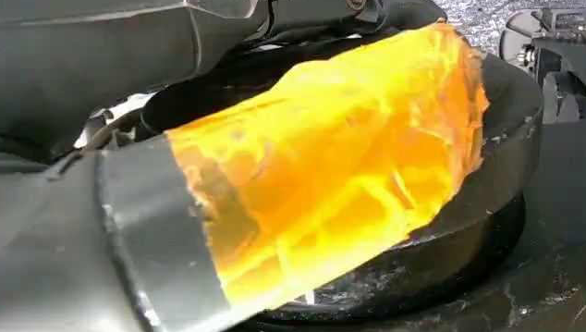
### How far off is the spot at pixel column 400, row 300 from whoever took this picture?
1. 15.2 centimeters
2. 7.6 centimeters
2. 7.6 centimeters

